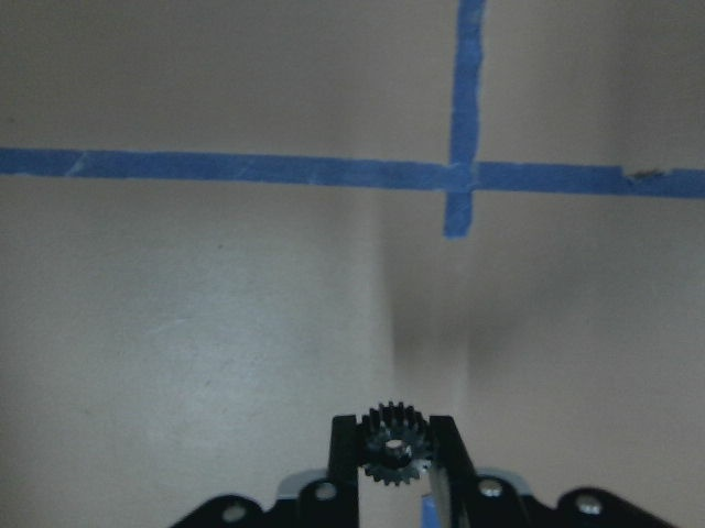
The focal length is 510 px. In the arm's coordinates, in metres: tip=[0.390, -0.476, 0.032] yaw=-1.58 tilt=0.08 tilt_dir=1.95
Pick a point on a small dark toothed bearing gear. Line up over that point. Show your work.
Small dark toothed bearing gear: pixel (393, 446)
Going straight down, the gripper lands at: (393, 451)
Gap right in the image ≈ 0.000 m
Gap up in the image ≈ 0.006 m
Image right, in the arm's axes = (cos(yaw), sin(yaw)) = (cos(-1.58), sin(-1.58)) = (-0.009, -1.000)
Image up, in the arm's axes = (-sin(yaw), cos(yaw)) = (1.000, -0.009)
Move = gap right × image right + gap up × image up = 0.000 × (-0.009, -1.000) + 0.006 × (1.000, -0.009) = (0.006, 0.000) m
Target = tip + move = (0.390, -0.476) + (0.006, 0.000) = (0.396, -0.476) m
Distance to move = √(0.006² + 0.000²) = 0.006 m
Lined up before moving (within 0.02 m)? 0.006 < 0.02, so yes
